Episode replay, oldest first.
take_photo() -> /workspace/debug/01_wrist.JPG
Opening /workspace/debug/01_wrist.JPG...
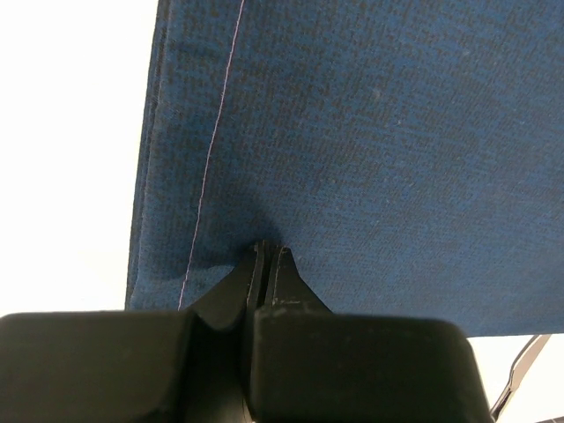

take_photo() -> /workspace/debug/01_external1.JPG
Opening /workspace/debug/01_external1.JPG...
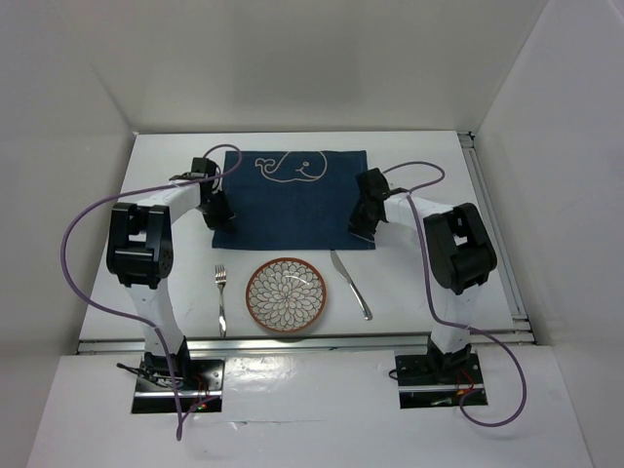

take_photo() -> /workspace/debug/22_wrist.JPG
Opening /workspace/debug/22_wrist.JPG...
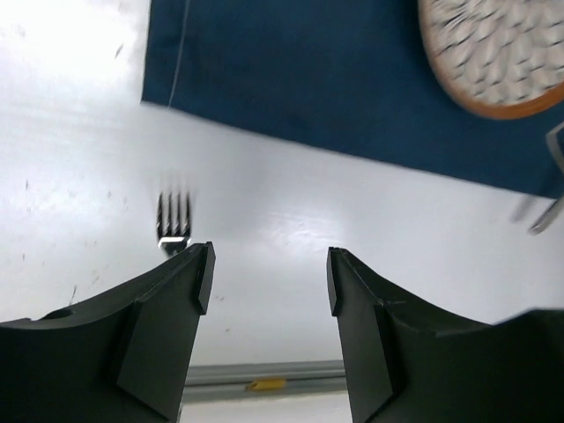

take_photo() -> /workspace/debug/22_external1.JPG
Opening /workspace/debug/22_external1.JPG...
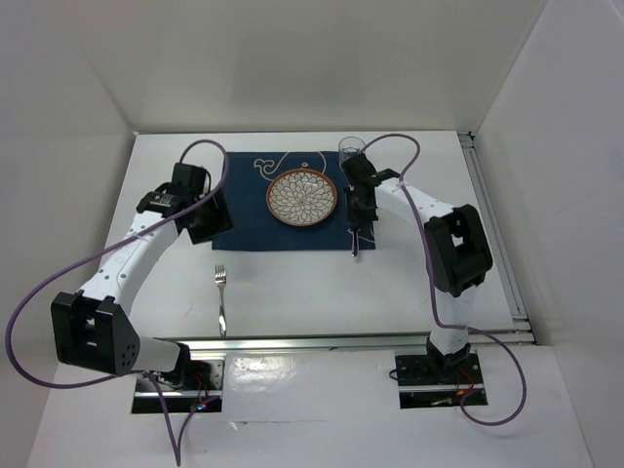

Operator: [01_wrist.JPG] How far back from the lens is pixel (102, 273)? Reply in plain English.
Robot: The estimated depth of pixel (102, 273) from the camera is 0.136m.
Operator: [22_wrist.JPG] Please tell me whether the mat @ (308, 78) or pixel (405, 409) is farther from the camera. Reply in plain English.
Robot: Between the mat @ (308, 78) and pixel (405, 409), the more distant from the lens is the mat @ (308, 78).
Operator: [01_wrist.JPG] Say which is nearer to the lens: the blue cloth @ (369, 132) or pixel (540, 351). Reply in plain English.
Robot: Between the blue cloth @ (369, 132) and pixel (540, 351), the one closer to the camera is the blue cloth @ (369, 132).
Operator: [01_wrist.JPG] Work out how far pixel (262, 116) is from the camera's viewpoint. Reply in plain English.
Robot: The picture puts pixel (262, 116) at a depth of 0.112m.
